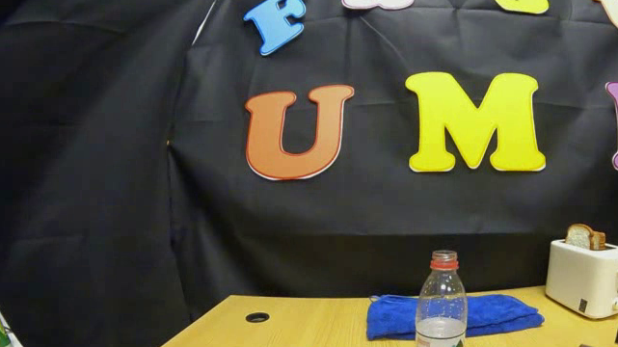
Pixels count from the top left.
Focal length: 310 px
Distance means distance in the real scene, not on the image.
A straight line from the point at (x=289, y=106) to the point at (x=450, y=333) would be 27.2 in long.
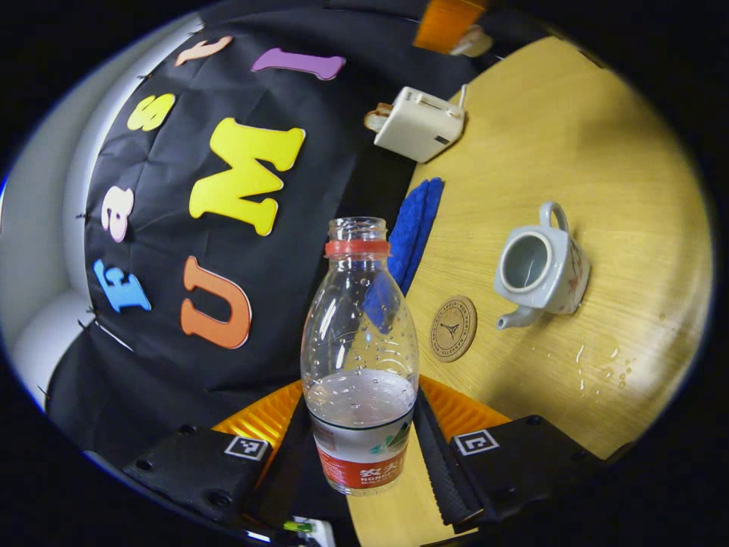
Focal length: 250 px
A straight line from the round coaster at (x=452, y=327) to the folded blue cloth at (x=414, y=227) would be 9.4 in long.
